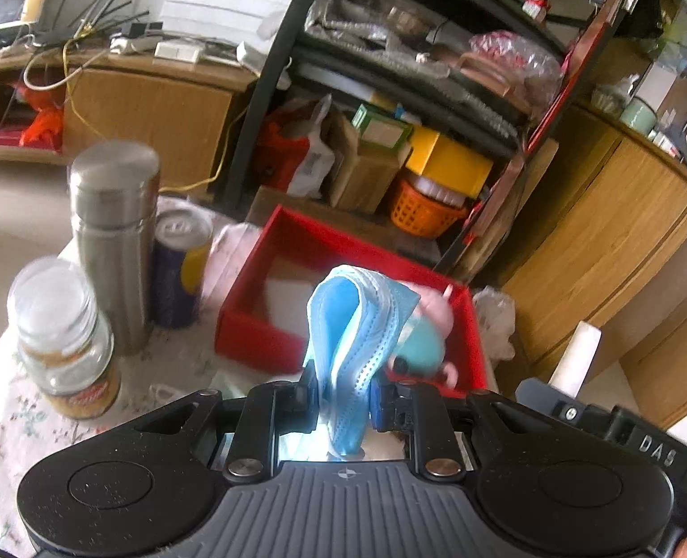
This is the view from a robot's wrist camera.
What depth would a depth sensor at the camera report for pixel x=334, y=257?
a: 0.679 m
b: 0.437 m
-> b: 0.437 m
What depth would a depth sensor at the camera report for pixel x=238, y=102?
a: 0.579 m
b: 2.079 m
c: 3.941 m
d: 1.097 m
-> a: 0.579 m
What depth would a depth sensor at the camera report for pixel x=568, y=440?
a: 0.031 m
b: 0.059 m
-> b: 0.059 m
What depth would a depth sensor at the camera report for pixel x=201, y=95?
a: 0.536 m
b: 1.138 m
c: 0.253 m
-> a: 0.536 m
